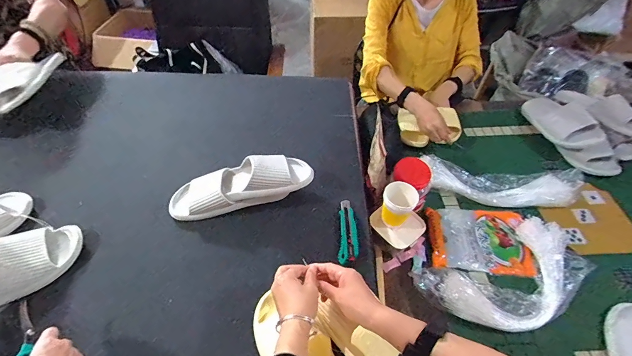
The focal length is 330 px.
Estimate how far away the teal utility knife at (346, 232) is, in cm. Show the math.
Edge pixels: (347, 199), (345, 265)
Actual size across the view ≈ 14.0 cm
Apparent size = √((347 - 345)² + (265 - 199)²) = 66 px
Distance from the camera = focal length × actual size / apparent size = 330 × 14.0 / 66 = 70.0 cm
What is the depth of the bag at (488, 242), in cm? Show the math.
Edge pixels: (430, 254), (535, 259)
Actual size across the view ≈ 25.9 cm
Apparent size = √((535 - 430)² + (259 - 254)²) = 105 px
Distance from the camera = focal length × actual size / apparent size = 330 × 25.9 / 105 = 81.4 cm
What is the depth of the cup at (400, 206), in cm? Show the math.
Edge pixels: (398, 181), (398, 226)
Actual size across the view ≈ 10.3 cm
Apparent size = 226 - 181 = 45 px
Distance from the camera = focal length × actual size / apparent size = 330 × 10.3 / 45 = 75.5 cm
